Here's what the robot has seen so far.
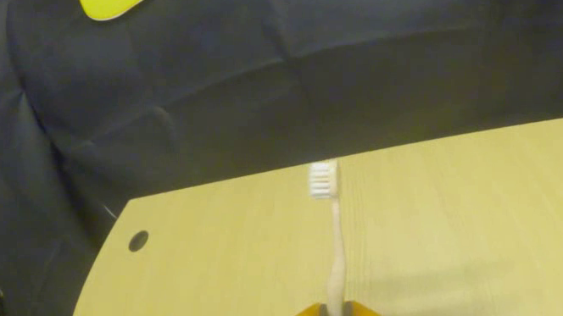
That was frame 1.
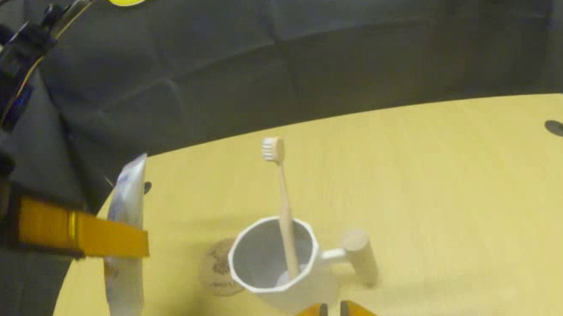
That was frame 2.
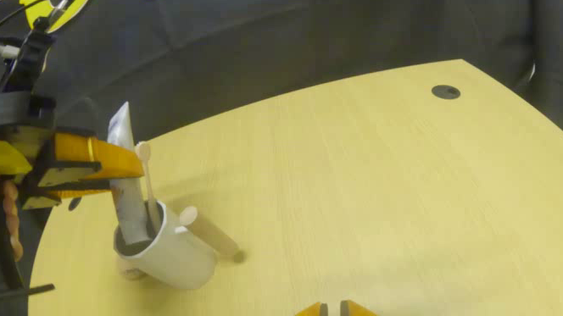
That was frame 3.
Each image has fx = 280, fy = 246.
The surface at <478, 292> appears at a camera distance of seventeen centimetres.
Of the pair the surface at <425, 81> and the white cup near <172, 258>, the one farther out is the surface at <425, 81>.
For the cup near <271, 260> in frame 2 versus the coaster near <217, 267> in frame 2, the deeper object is the coaster.
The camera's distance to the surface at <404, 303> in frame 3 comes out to nineteen centimetres.
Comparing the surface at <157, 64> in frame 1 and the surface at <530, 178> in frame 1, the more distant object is the surface at <157, 64> in frame 1.
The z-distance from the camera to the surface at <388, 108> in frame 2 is fifty-two centimetres.
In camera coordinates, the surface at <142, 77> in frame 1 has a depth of fifty centimetres.
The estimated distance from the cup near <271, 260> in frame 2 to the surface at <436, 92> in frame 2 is fifty centimetres.
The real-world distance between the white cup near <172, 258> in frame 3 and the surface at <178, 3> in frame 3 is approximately fifty-five centimetres.
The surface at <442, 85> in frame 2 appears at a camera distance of forty-eight centimetres.
